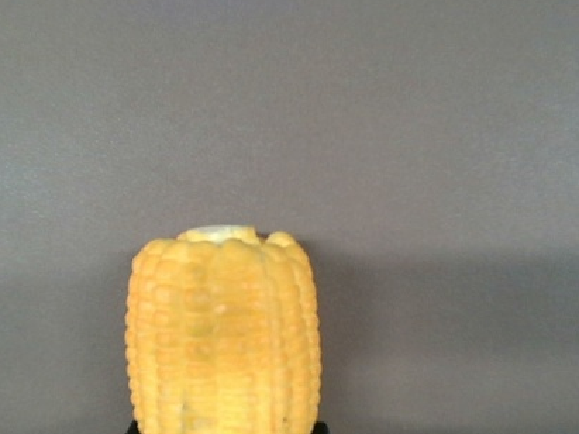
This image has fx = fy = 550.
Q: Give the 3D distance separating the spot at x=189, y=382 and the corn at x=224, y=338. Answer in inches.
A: Straight line: 0.5 inches.
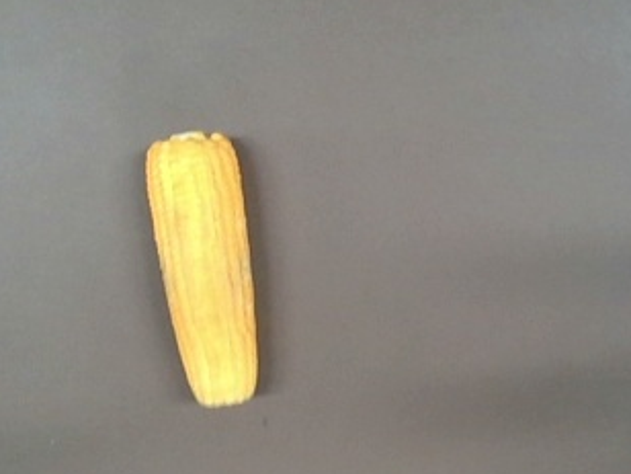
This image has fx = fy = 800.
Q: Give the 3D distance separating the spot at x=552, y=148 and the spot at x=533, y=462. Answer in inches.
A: Straight line: 7.8 inches.
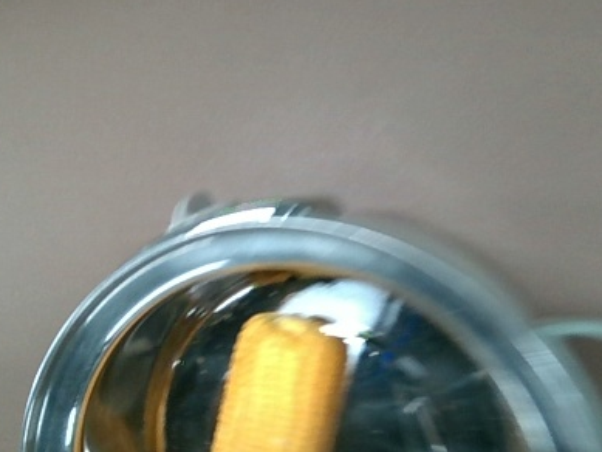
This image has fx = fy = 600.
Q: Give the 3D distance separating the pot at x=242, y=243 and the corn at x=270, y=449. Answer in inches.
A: Straight line: 3.8 inches.
